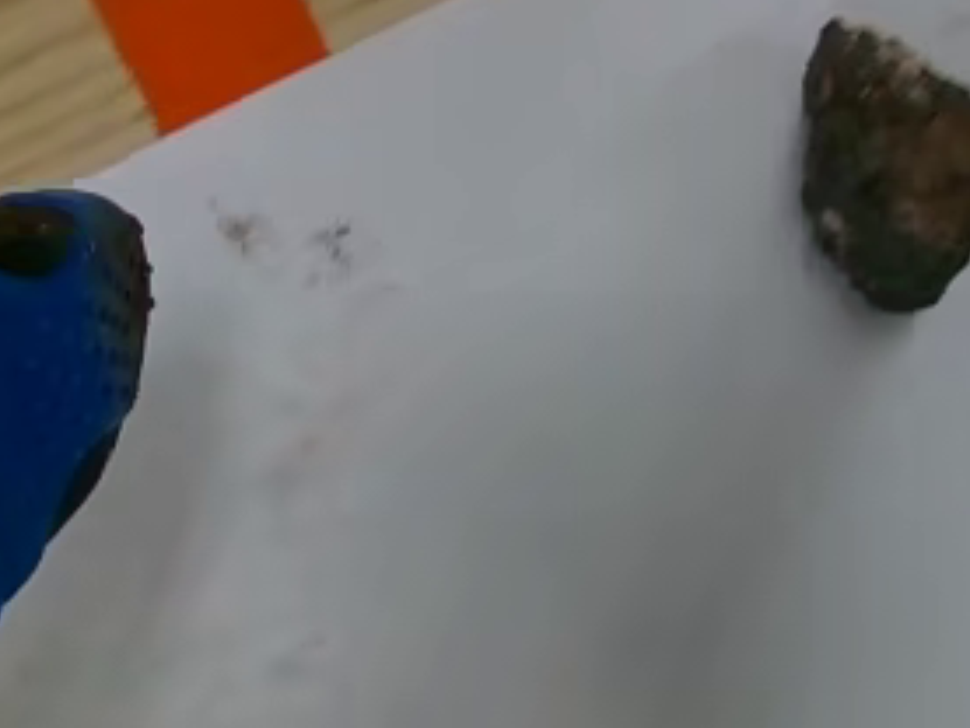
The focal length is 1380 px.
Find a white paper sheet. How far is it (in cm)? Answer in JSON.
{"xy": [583, 645], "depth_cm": 15.6}
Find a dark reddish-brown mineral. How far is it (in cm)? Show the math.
Pixel: (908, 155)
Opposite edges: (837, 264), (934, 70)
Apparent size = √((934 − 837)² + (264 − 70)²) = 217 px
Actual size ≈ 2.1 cm
Distance = focal length × actual size ÷ apparent size = 1380 × 2.1 ÷ 217 = 13.4 cm
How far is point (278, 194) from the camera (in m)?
0.145
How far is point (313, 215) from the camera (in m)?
0.146
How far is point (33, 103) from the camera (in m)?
0.143
